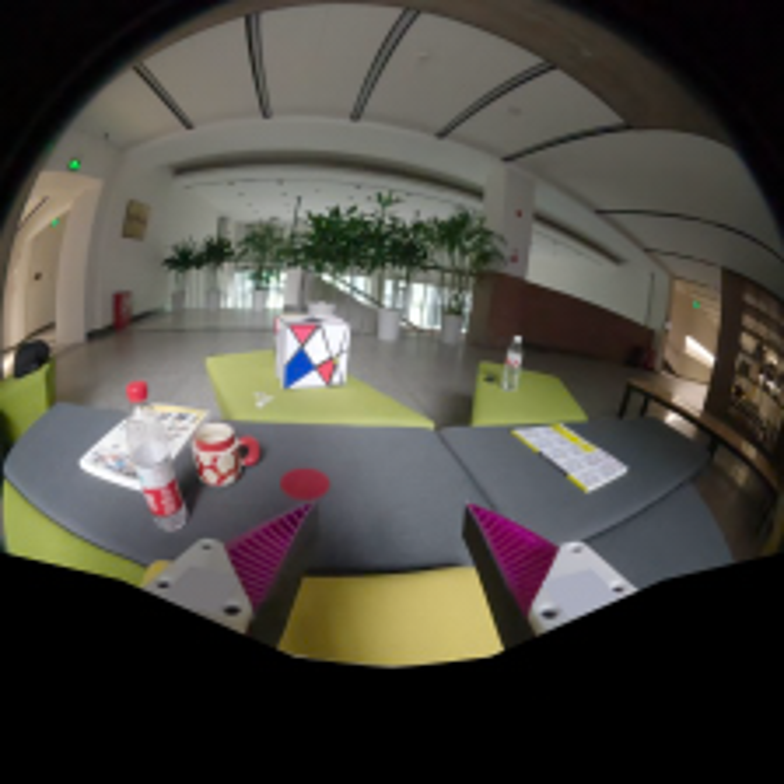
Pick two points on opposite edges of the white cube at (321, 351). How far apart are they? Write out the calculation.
Actual span ≈ 22.1 cm
Opposite edges: (278, 351), (348, 351)
Span in the image = 348 - 278 = 70 px
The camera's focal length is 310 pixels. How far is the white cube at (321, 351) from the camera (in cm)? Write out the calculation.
Depth = focal length × actual span / span in the image = 310 × 22.1 / 70 = 97.9 cm
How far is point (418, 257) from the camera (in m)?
3.698
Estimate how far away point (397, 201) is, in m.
3.437
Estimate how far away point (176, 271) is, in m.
4.645
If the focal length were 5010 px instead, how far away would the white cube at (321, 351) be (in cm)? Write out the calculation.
Depth = focal length × actual span / span in the image = 5010 × 22.1 / 70 = 1581.7 cm
